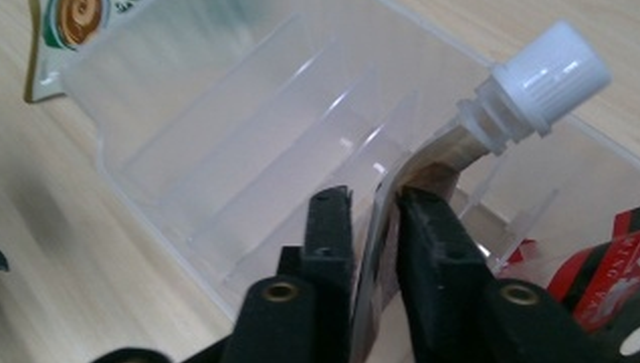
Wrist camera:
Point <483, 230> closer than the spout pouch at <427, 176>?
No
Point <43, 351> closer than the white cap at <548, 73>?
No
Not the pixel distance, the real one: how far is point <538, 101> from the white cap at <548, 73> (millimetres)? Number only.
6
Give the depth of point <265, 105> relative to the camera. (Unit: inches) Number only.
9
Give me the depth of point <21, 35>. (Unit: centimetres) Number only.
34
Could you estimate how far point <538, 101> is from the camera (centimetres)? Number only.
10
